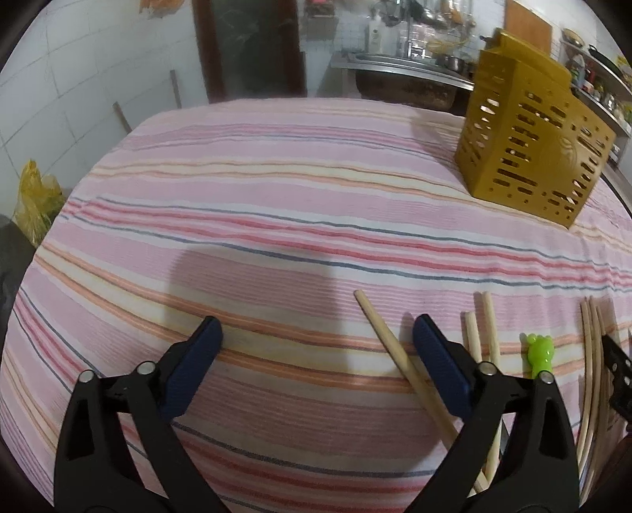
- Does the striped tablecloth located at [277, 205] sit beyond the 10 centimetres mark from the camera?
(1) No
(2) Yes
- (2)
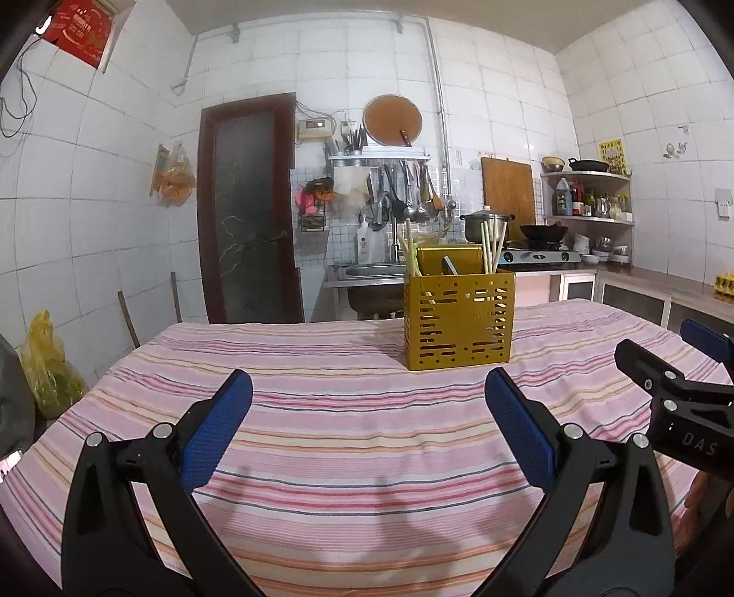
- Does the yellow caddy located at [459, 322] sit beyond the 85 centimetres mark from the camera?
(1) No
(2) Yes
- (1)
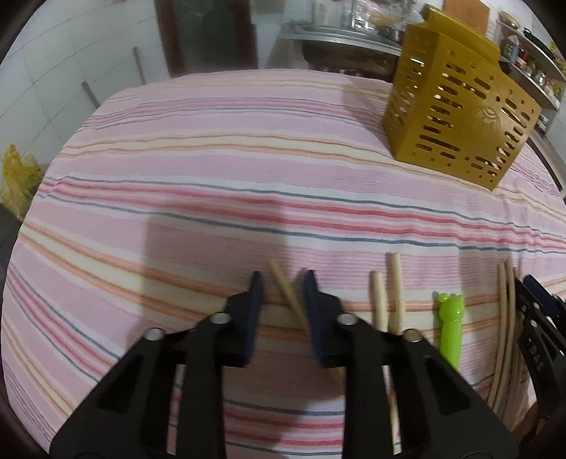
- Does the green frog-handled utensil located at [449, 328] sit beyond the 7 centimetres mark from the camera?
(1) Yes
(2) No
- (1)
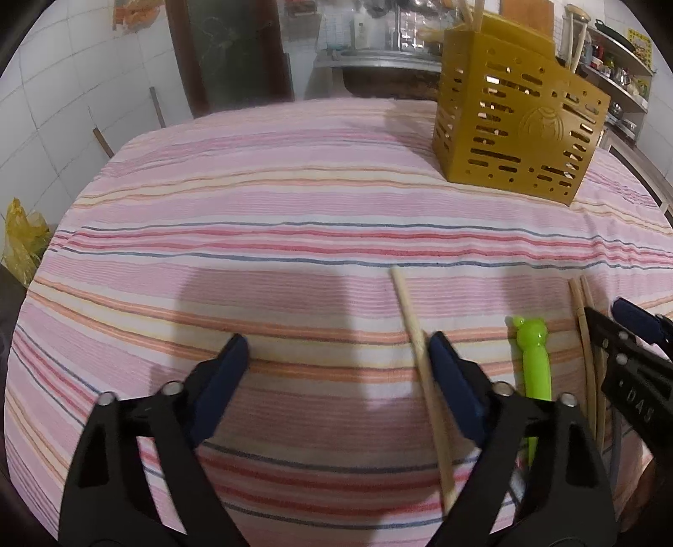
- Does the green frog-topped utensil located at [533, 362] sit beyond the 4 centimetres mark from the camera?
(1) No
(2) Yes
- (2)
